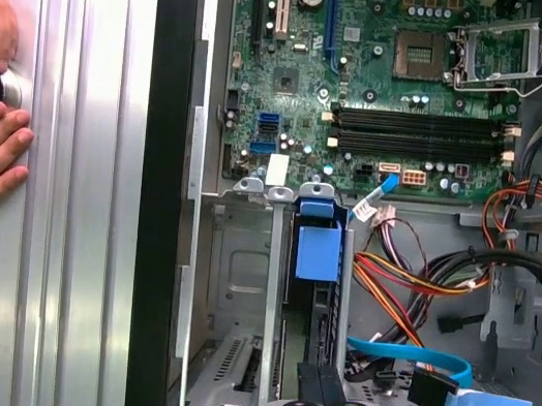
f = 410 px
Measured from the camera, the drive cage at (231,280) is 0.36 meters away.
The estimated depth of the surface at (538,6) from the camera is 0.33 meters.
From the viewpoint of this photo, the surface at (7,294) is 0.37 meters away.
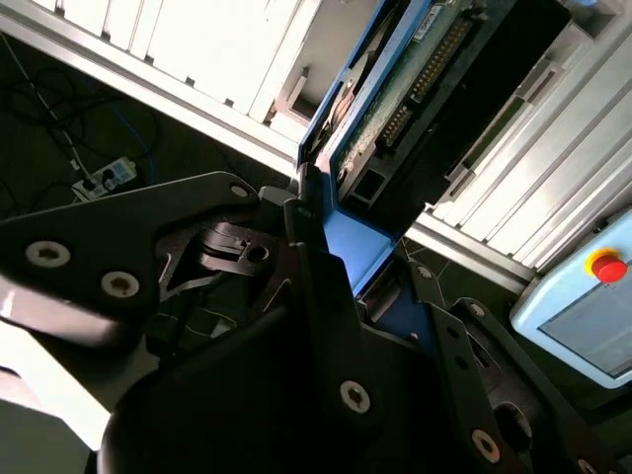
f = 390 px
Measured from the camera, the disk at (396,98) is 0.12 meters away.
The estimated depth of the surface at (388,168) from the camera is 0.12 meters.
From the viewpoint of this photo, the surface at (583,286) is 0.44 meters away.
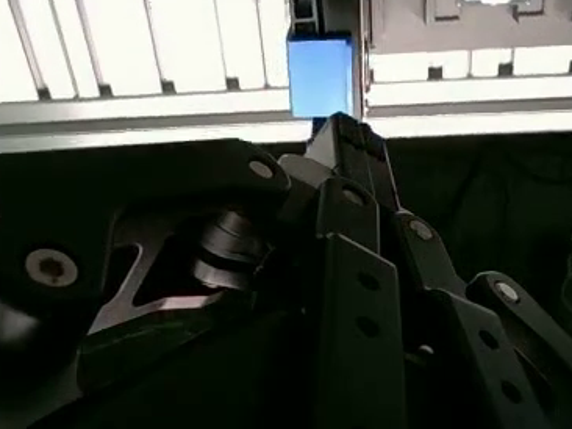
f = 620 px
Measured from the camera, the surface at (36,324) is 0.07 meters away.
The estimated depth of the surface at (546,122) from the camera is 0.37 meters.
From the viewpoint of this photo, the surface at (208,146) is 0.11 meters away.
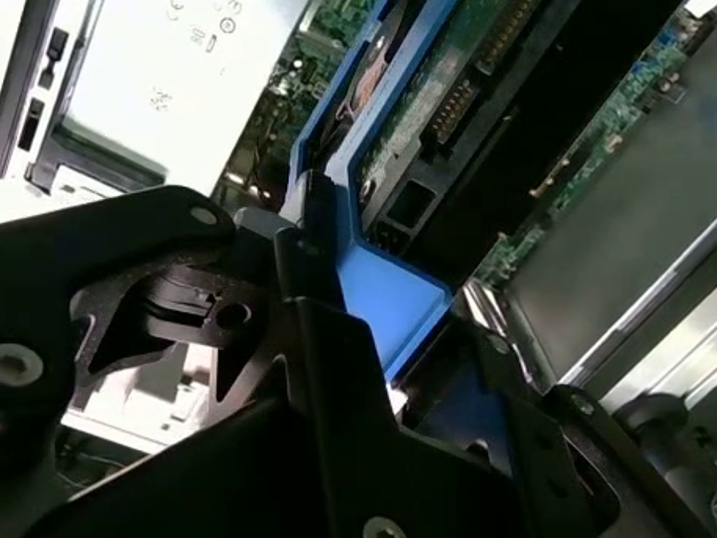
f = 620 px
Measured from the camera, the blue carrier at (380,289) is 0.13 meters away.
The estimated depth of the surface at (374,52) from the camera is 0.20 meters.
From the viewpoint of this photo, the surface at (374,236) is 0.14 meters away.
